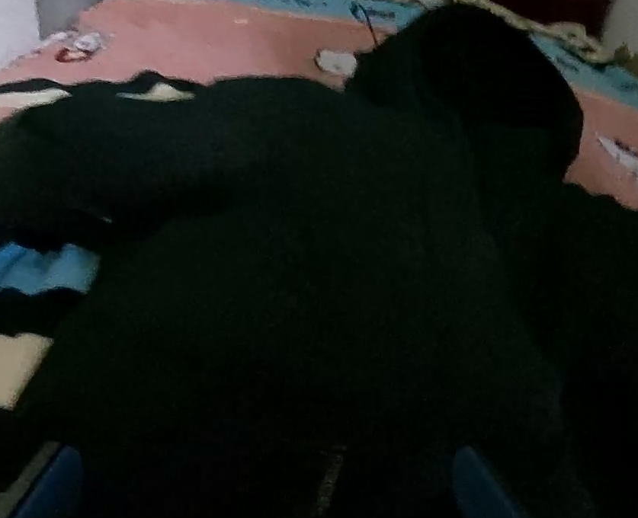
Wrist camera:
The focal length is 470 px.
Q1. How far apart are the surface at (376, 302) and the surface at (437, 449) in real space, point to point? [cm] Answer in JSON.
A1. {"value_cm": 9}

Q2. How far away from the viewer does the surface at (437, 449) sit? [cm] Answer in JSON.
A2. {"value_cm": 18}

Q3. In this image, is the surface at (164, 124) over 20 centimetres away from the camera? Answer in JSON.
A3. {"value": true}

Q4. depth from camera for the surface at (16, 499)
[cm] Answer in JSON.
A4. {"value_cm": 7}

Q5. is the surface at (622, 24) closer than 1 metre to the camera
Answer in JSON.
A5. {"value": false}

